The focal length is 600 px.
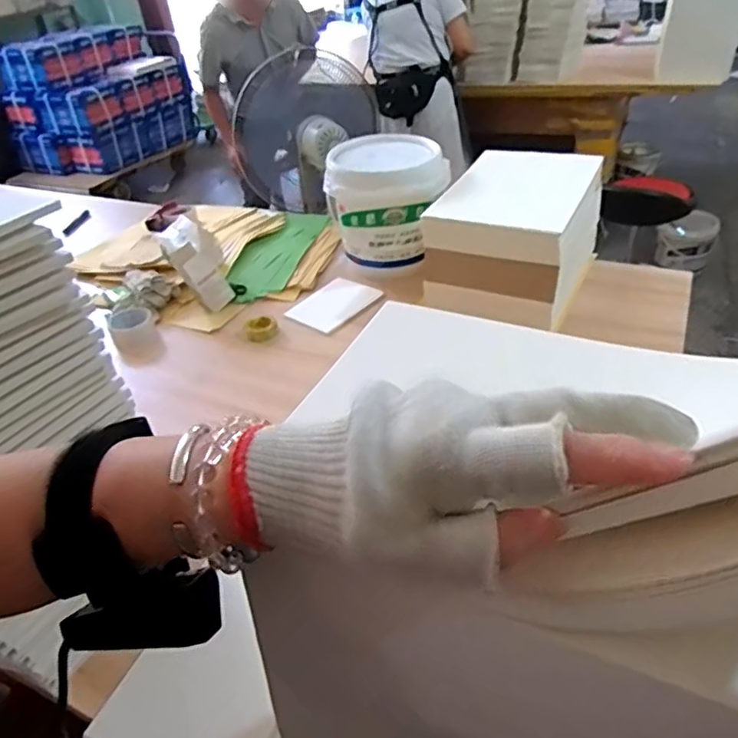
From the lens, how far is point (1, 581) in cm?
26.9

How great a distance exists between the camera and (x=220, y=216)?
5.580ft

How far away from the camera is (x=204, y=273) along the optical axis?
1.285 metres

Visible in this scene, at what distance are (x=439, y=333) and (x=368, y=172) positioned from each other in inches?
37.98

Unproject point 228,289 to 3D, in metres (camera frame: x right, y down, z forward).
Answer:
(-0.311, -0.176, 1.337)

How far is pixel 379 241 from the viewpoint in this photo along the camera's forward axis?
132.0 cm

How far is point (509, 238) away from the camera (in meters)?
1.093

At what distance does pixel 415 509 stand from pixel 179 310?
124.6cm

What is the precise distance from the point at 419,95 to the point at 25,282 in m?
2.189

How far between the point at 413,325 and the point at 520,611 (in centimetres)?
21.2

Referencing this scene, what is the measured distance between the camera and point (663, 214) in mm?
2154

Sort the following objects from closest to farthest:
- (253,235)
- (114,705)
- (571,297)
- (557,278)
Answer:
(114,705)
(557,278)
(571,297)
(253,235)

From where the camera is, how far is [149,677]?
26.20 inches

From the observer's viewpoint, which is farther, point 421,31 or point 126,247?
point 421,31

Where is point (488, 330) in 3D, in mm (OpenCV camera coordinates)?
(77, -25, 387)

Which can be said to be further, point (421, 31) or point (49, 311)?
point (421, 31)

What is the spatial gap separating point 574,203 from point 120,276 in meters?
1.035

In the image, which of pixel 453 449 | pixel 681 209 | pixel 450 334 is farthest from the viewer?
pixel 681 209

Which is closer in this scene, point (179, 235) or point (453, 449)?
point (453, 449)

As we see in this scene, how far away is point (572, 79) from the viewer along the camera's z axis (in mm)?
2524

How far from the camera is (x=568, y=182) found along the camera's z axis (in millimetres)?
1182

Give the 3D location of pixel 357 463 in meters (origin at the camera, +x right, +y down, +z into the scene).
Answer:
(-0.004, 0.034, 0.217)

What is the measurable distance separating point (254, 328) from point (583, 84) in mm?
2014
